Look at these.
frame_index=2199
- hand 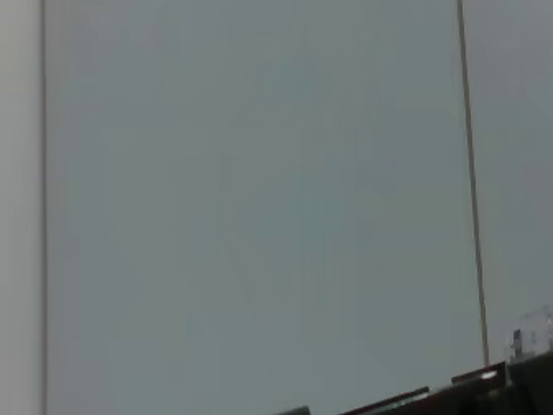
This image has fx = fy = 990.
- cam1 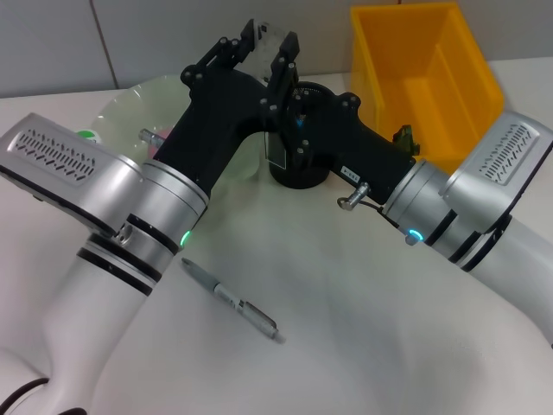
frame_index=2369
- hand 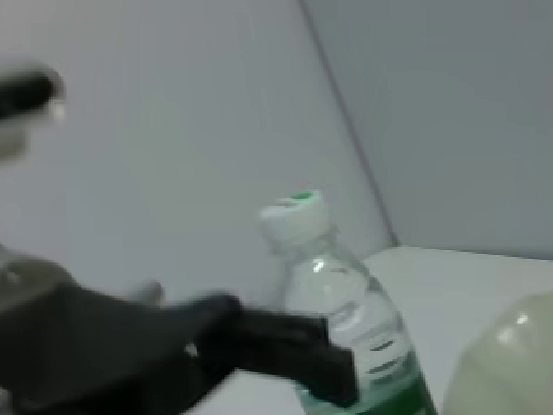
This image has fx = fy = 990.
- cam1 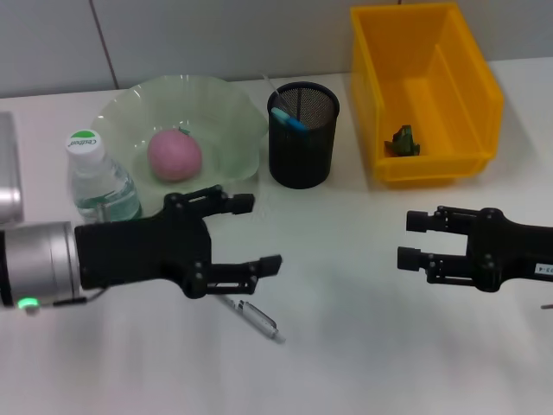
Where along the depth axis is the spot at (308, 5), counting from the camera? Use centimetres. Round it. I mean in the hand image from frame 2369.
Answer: 92 cm
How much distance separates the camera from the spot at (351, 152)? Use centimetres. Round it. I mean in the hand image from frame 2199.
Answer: 58 cm
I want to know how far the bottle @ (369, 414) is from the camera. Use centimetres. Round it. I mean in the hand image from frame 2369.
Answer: 44 cm
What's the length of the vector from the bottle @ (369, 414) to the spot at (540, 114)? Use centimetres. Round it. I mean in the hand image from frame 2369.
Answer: 35 cm
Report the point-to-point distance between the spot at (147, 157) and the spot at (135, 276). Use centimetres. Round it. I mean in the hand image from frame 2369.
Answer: 11 cm
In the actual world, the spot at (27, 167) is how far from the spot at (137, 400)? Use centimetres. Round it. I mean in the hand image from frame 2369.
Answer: 51 cm
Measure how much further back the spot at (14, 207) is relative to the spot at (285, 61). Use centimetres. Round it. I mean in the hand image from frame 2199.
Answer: 16 cm
